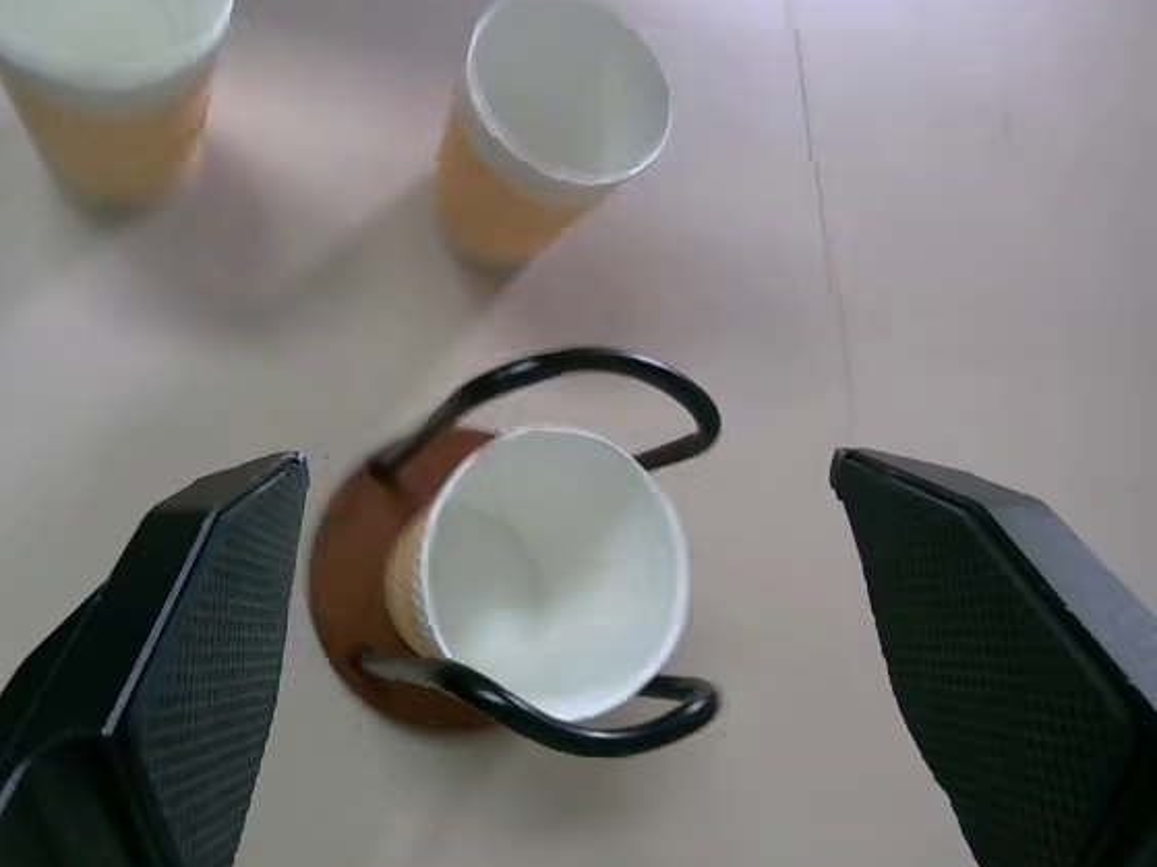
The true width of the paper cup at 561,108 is 3 inches.
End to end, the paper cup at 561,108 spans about 4 inches.
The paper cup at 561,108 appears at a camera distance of 12 inches.
